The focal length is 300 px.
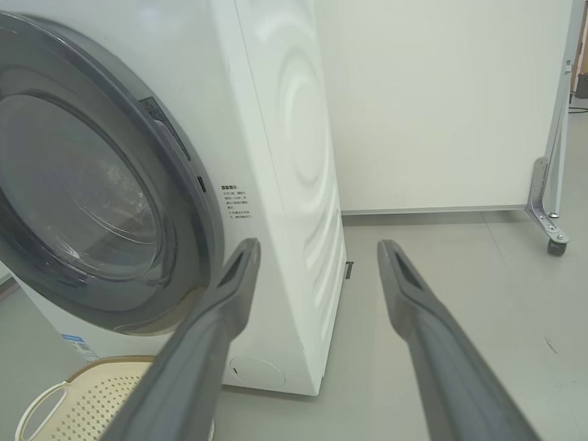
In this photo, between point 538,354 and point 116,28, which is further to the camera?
point 538,354

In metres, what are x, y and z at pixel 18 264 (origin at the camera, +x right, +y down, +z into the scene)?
(-0.452, 0.072, 0.493)

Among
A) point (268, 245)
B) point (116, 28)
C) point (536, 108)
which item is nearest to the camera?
point (116, 28)

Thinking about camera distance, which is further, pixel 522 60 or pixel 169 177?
pixel 522 60

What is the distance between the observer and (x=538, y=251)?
0.799 metres

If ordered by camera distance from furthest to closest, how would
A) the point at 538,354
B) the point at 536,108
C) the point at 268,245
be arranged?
the point at 536,108 → the point at 538,354 → the point at 268,245

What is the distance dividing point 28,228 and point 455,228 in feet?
3.492

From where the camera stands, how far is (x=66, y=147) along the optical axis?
40.6 cm

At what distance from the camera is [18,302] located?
104.8cm

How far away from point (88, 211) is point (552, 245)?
1.054 m

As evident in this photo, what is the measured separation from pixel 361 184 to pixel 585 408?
0.700m

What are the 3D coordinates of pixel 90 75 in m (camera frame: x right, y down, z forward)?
(-0.194, -0.138, 0.285)

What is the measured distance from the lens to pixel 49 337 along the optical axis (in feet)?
2.802

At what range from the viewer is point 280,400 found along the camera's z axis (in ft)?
1.926

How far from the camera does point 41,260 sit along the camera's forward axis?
1.616 feet

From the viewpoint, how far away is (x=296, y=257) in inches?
17.97

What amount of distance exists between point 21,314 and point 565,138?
1.722m

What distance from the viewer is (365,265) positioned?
2.909 feet

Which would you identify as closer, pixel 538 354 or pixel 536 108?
pixel 538 354

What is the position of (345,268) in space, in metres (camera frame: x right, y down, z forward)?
(0.149, 0.141, 0.882)

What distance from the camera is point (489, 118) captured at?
0.778m

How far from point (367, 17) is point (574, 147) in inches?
50.38

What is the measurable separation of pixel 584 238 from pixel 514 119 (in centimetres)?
40.1
